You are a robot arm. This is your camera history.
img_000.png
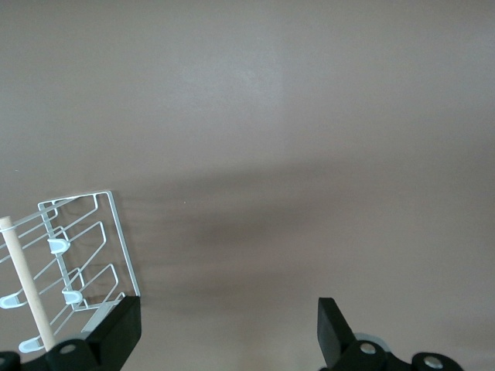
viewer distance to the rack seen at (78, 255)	0.577 m.
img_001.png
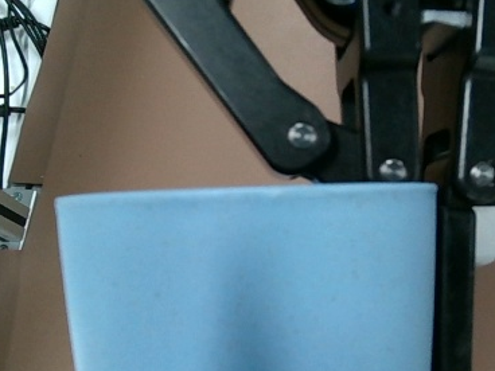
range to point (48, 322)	0.535 m.
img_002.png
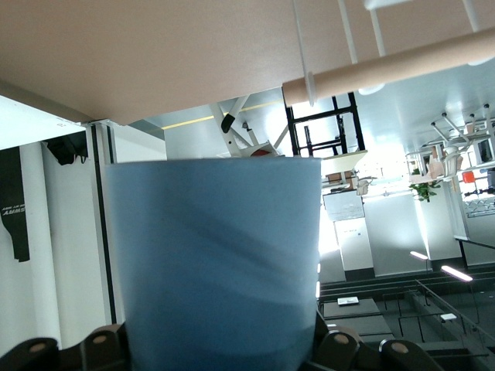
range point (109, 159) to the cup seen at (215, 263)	0.552 m.
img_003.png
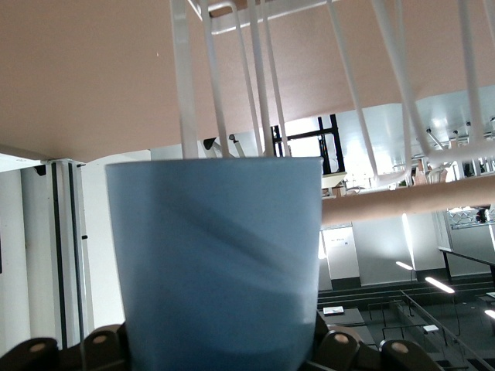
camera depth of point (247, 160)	0.098 m.
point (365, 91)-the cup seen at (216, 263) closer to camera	The cup seen at (216, 263).
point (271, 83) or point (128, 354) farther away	Point (271, 83).
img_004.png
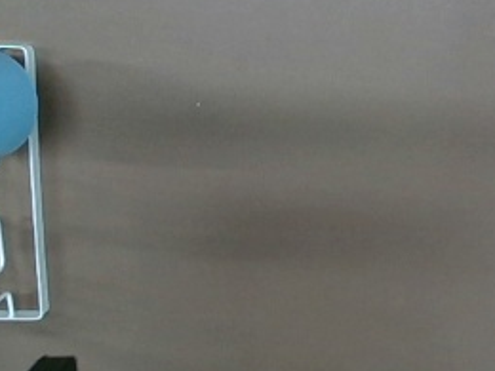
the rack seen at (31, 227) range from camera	0.639 m.
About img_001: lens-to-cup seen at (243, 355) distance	0.088 m.
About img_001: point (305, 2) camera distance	0.119 m.
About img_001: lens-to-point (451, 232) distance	0.113 m.
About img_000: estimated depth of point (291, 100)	0.521 m.
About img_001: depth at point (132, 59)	0.649 m.
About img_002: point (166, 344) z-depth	0.124 m.
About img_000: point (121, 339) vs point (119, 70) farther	Point (119, 70).
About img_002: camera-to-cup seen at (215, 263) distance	0.114 m.
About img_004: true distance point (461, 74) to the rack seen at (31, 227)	0.370 m.
